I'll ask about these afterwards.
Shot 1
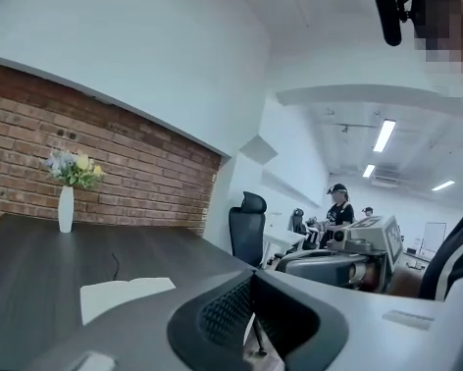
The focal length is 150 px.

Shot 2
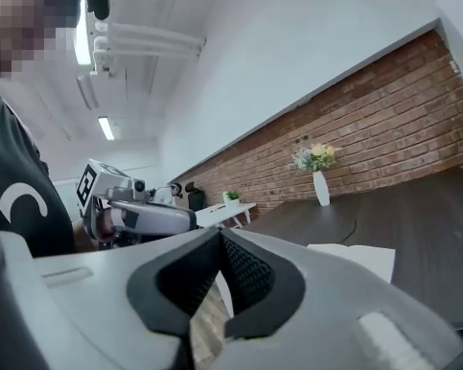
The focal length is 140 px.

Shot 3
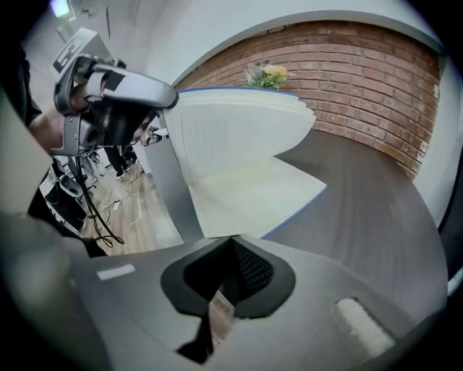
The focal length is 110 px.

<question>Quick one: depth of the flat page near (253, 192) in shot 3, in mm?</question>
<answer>168 mm</answer>
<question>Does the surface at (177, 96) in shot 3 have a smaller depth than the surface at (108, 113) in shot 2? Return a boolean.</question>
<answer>True</answer>
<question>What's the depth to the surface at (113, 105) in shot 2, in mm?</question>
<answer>1930 mm</answer>
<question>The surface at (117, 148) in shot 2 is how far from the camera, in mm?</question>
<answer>3287 mm</answer>
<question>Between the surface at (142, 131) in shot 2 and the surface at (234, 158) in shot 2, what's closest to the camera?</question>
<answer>The surface at (234, 158) in shot 2</answer>
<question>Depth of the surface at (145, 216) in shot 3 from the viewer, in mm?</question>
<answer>1117 mm</answer>
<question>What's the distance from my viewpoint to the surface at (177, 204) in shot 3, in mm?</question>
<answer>170 mm</answer>
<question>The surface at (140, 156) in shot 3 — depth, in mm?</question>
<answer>1968 mm</answer>
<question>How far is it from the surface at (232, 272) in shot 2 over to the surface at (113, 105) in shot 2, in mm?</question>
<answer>3192 mm</answer>
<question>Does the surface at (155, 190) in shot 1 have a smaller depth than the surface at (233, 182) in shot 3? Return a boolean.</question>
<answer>False</answer>
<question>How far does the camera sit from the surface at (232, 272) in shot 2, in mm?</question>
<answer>100 mm</answer>
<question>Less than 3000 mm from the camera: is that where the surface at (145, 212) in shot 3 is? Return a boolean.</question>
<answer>True</answer>
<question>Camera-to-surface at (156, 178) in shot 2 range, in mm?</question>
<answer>4021 mm</answer>
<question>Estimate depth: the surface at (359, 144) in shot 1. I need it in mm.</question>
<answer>2793 mm</answer>
